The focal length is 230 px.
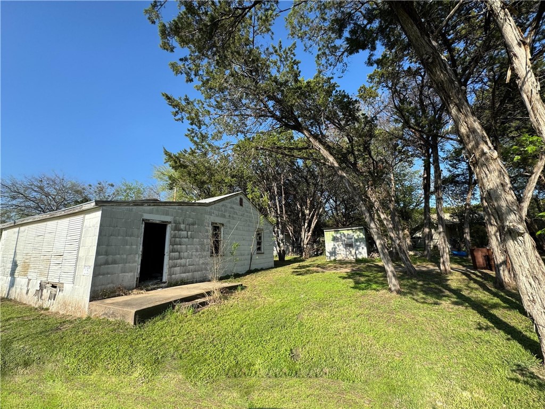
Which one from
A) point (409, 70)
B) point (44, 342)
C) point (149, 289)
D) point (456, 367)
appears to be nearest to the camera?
point (456, 367)

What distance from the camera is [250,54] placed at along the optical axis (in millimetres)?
7496

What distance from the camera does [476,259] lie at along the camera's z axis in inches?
405

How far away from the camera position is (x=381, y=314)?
16.6ft

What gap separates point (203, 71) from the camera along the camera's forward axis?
7.52m

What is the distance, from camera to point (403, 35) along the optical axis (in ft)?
23.0

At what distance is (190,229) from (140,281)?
7.52 ft

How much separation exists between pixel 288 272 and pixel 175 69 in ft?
31.0

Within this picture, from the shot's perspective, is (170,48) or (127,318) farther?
(170,48)

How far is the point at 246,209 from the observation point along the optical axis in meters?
12.3

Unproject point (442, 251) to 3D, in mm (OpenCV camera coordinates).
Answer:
(7228, 1986, 9633)

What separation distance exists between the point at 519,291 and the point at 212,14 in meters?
7.98

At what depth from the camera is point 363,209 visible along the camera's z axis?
7.40 meters

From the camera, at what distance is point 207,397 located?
8.64 ft

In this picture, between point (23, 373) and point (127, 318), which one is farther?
point (127, 318)

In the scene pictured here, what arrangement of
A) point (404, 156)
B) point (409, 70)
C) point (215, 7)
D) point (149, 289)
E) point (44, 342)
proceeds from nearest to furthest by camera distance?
1. point (44, 342)
2. point (215, 7)
3. point (149, 289)
4. point (409, 70)
5. point (404, 156)

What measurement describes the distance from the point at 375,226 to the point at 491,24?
257 inches

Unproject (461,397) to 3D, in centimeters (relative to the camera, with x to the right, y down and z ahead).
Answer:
(209, 213, 250)

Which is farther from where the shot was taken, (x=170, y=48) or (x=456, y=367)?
(x=170, y=48)

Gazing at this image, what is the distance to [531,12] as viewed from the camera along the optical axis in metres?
5.93

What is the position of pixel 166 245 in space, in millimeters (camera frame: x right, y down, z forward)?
(-3604, 1400, 7668)

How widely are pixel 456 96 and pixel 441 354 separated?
414 cm

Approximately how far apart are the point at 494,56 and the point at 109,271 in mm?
12894
